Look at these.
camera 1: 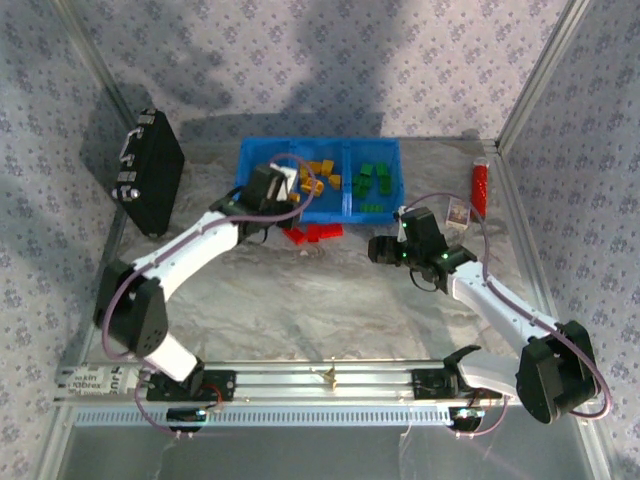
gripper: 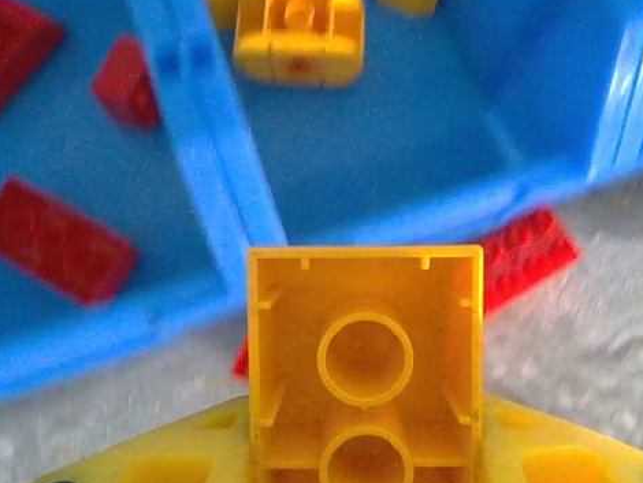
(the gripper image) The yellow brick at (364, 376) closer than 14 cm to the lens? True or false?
True.
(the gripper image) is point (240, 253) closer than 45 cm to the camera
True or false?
True.
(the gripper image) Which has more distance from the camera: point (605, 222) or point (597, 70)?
Point (605, 222).
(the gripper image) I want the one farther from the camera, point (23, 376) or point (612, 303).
Point (612, 303).
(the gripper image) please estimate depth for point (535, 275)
Approx. 24.5 cm.
